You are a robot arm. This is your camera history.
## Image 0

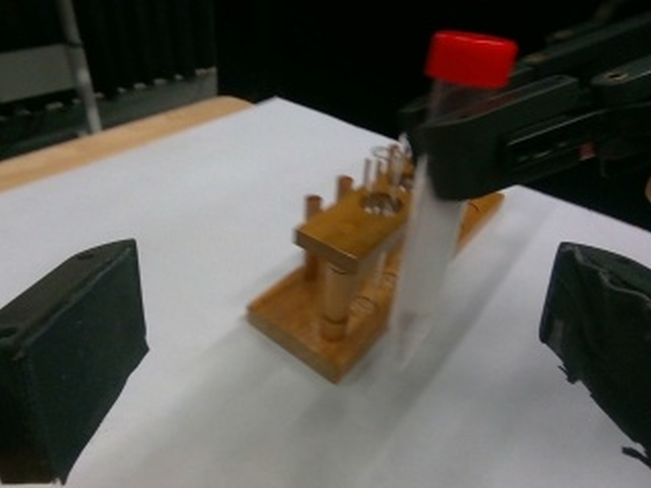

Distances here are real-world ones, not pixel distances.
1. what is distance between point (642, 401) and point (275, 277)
243 mm
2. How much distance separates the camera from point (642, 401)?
71 mm
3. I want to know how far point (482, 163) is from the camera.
118 mm
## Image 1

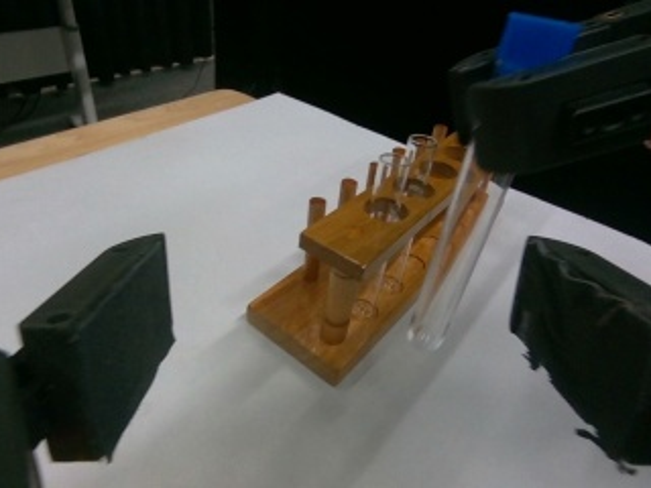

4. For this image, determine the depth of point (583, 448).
229 mm
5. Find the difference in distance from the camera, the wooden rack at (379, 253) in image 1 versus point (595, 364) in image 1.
122 mm
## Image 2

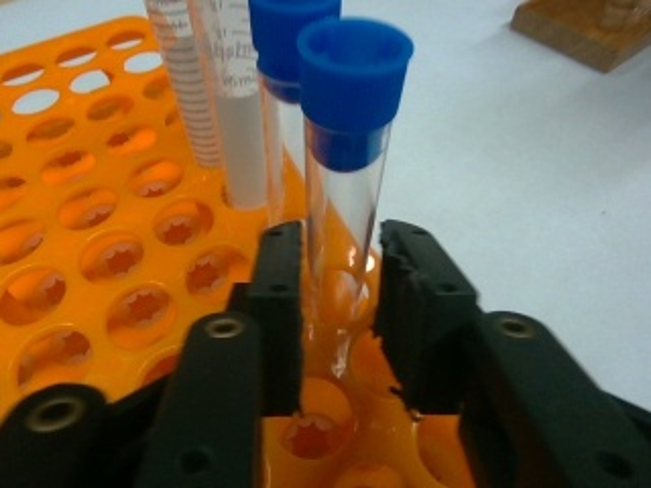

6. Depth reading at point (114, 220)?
129 mm
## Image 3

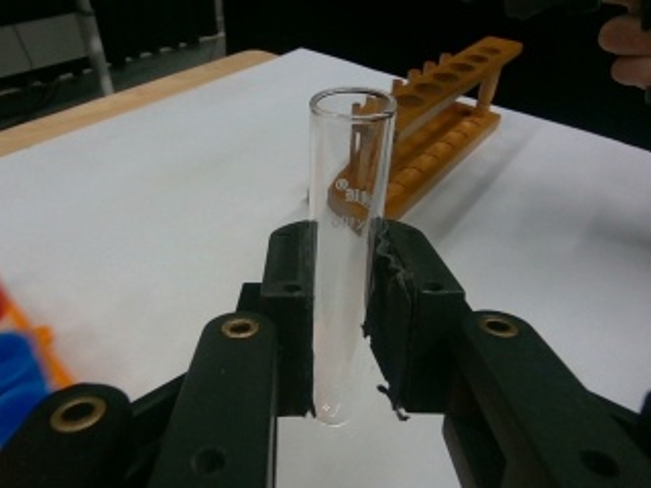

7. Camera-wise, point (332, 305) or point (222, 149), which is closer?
point (332, 305)
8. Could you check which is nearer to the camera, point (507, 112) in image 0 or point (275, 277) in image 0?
point (507, 112) in image 0
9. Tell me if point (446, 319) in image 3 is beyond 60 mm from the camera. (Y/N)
Y
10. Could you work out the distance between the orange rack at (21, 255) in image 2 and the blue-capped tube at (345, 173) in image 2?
111 mm
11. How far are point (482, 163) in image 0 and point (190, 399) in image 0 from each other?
180 mm
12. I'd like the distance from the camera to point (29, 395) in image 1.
65 mm
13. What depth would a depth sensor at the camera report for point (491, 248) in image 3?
329 mm
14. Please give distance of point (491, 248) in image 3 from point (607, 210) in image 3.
126 mm
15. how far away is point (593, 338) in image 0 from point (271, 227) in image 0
281 mm
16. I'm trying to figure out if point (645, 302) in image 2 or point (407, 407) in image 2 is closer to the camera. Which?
point (407, 407) in image 2
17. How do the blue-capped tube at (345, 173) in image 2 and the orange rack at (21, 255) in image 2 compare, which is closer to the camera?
the blue-capped tube
